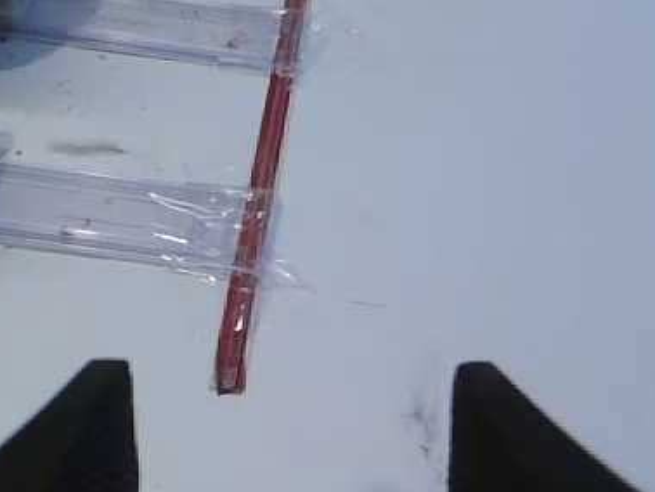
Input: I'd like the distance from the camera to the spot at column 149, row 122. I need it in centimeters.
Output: 36.1 centimeters.
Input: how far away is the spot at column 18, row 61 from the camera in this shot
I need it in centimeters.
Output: 37.2 centimeters.
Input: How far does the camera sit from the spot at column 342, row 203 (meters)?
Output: 0.348 meters.
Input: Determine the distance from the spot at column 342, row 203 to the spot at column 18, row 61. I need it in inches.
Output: 6.3 inches.
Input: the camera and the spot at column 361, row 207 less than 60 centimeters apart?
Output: Yes.
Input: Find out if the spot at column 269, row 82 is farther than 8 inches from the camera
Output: Yes.
